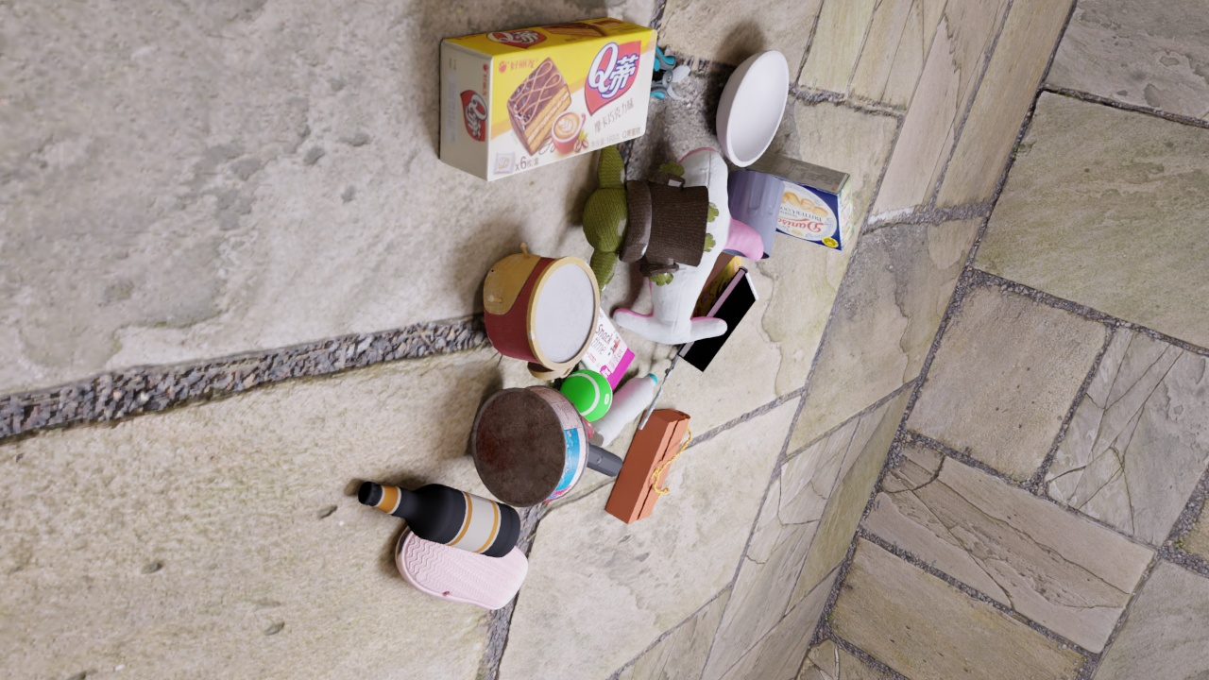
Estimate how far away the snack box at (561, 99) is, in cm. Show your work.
Opposite edges: (440, 113), (650, 86)
Actual size ≈ 19.7 cm
Apparent size = √((650 - 440)² + (113 - 86)²) = 212 px
Focal length ≈ 870 px
Distance from the camera = focal length × actual size / apparent size = 870 × 19.7 / 212 = 80.8 cm
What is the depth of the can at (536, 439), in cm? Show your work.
Opposite edges: (529, 387), (529, 506)
Actual size ≈ 13.2 cm
Apparent size = 506 - 387 = 119 px
Distance from the camera = focal length × actual size / apparent size = 870 × 13.2 / 119 = 96.5 cm
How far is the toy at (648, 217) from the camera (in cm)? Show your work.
Opposite edges: (601, 149), (601, 290)
Actual size ≈ 15.7 cm
Apparent size = 290 - 149 = 141 px
Distance from the camera = focal length × actual size / apparent size = 870 × 15.7 / 141 = 96.9 cm
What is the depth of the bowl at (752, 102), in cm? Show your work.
Opposite edges: (776, 50), (735, 166)
Actual size ≈ 16.0 cm
Apparent size = √((776 - 735)² + (166 - 50)²) = 123 px
Distance from the camera = focal length × actual size / apparent size = 870 × 16.0 / 123 = 113.2 cm
